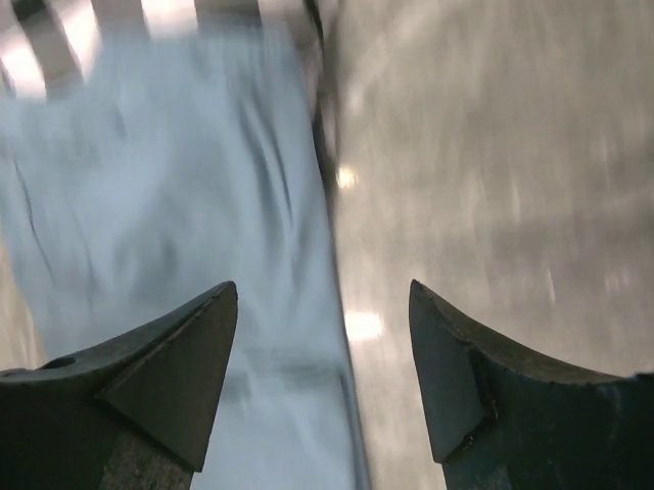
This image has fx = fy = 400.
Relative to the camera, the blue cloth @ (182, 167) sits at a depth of 32.0 cm.
